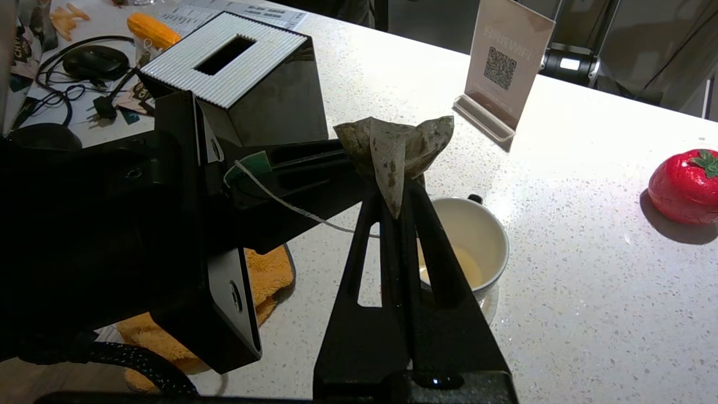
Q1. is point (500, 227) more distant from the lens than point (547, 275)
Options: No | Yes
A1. No

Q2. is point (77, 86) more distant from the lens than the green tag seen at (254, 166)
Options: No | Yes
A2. Yes

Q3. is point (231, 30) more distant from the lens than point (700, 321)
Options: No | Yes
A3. Yes

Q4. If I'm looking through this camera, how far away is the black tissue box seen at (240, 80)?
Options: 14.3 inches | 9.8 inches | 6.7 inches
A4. 14.3 inches

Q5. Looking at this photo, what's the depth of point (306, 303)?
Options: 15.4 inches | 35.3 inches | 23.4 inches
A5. 15.4 inches

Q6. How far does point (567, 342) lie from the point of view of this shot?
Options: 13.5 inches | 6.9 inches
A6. 13.5 inches

